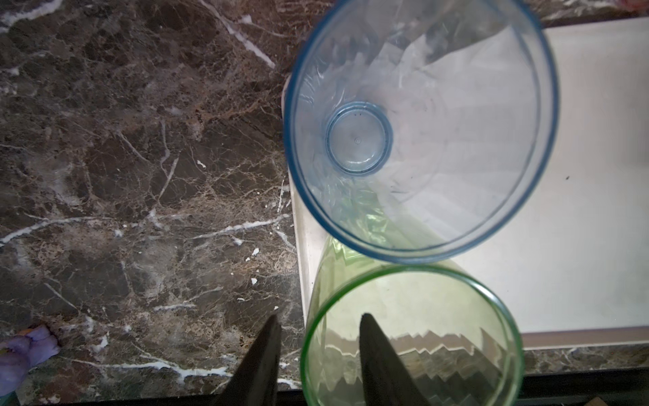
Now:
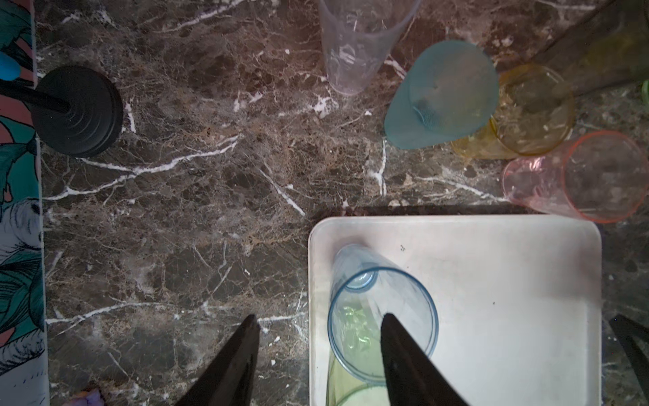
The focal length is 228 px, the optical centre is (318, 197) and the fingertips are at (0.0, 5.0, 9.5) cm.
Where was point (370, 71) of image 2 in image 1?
out of view
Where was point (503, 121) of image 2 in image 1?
out of view
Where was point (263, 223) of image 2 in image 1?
[213, 87]
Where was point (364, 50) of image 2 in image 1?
out of view
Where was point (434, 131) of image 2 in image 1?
out of view
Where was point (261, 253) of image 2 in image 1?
[217, 135]
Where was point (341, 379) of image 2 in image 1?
[335, 271]
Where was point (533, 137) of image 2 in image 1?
out of view
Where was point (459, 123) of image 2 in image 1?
out of view
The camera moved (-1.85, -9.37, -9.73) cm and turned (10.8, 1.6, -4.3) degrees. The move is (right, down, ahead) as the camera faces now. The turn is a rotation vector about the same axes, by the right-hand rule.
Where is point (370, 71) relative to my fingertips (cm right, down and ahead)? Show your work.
Match in image 1: out of view, so can't triangulate
Depth by eye ≈ 24.1 cm
Right of the camera ≈ 5.5 cm
Down from the camera ≈ -12.4 cm
Offset = (right, down, depth) − fingertips = (5.5, -12.4, 24.1) − (0.0, 5.0, 9.5) = (5.5, -17.4, 14.6) cm
Would the fingertips close on that exact spot? no
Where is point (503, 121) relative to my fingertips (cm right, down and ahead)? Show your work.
Match in image 1: out of view, so can't triangulate
Depth by eye ≈ 22.3 cm
Right of the camera ≈ 18.1 cm
Down from the camera ≈ -6.9 cm
Offset = (right, down, depth) − fingertips = (18.1, -6.9, 22.3) − (0.0, 5.0, 9.5) = (18.1, -11.9, 12.8) cm
Would the fingertips close on that exact spot? no
